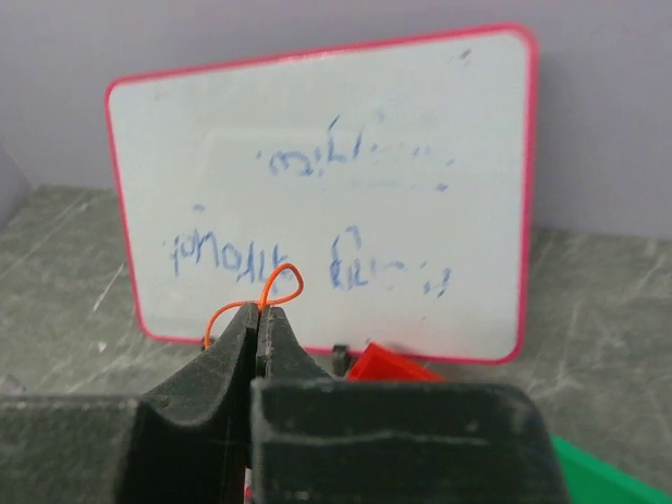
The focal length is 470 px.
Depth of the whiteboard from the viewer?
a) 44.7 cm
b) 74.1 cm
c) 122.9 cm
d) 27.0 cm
a
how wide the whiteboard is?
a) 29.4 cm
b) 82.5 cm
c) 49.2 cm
a
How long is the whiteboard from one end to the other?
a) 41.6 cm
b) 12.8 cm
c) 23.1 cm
a
